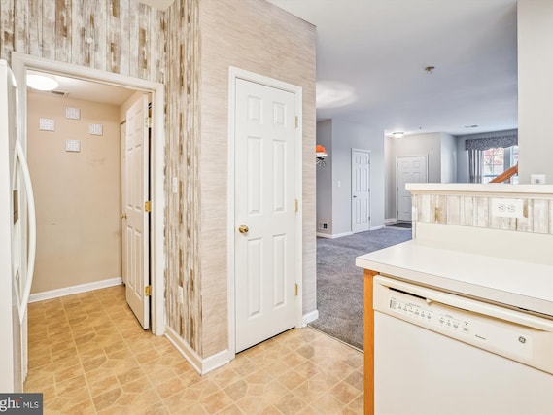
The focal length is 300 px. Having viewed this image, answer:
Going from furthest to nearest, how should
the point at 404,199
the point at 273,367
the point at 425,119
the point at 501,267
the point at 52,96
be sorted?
the point at 404,199 → the point at 425,119 → the point at 52,96 → the point at 273,367 → the point at 501,267

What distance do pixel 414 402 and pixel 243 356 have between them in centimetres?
136

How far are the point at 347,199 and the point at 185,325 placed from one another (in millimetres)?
5424

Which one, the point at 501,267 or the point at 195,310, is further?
the point at 195,310

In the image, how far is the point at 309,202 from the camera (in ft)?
8.79

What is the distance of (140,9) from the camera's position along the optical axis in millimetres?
2333

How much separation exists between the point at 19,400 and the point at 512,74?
5.67 m

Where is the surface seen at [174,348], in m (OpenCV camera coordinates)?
(-0.78, 1.08, 2.33)

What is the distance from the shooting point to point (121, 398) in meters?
1.80

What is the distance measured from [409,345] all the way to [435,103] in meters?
5.52

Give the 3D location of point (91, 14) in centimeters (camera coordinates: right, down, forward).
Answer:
(-127, -134, 211)

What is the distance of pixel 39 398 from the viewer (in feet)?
4.76

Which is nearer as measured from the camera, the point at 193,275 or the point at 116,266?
the point at 193,275

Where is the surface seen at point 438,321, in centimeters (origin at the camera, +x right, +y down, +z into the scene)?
(58, 41, 105)

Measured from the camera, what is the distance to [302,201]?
2605mm

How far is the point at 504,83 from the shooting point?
433 centimetres

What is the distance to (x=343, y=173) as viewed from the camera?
270 inches

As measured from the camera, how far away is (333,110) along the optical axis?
5.94 m

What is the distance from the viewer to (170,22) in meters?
2.35

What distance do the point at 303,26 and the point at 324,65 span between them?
1.15 meters

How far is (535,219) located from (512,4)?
89.3 inches

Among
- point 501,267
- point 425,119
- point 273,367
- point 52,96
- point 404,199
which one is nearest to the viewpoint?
point 501,267

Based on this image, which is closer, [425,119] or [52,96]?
[52,96]
